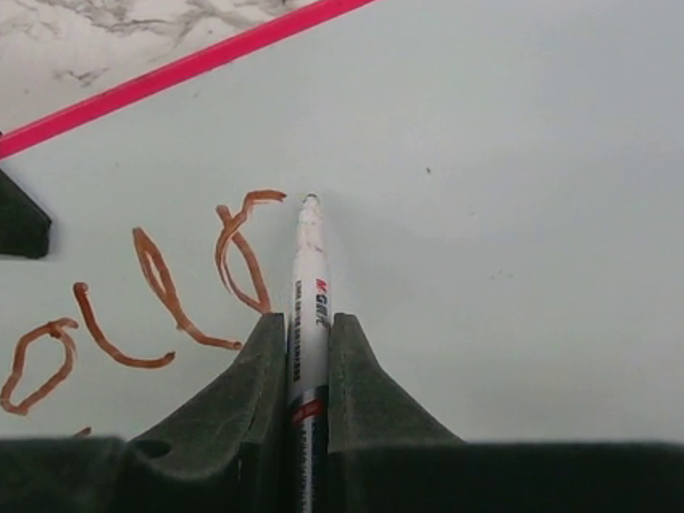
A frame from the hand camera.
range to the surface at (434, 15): 17.8 centimeters
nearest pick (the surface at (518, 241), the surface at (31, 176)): The surface at (31, 176)
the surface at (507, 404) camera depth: 23.4 centimeters
